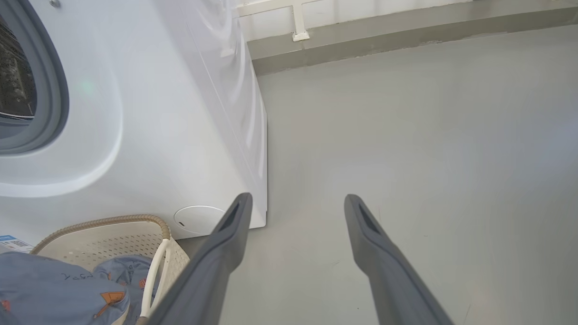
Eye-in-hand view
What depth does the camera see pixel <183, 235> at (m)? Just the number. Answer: 0.484
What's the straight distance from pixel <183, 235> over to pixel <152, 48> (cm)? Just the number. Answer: 38.2
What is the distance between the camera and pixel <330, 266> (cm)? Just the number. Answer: 42.3
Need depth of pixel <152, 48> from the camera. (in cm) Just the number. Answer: 22.2
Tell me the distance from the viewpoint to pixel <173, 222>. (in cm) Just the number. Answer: 44.3
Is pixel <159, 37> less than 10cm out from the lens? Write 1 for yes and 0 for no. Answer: 0
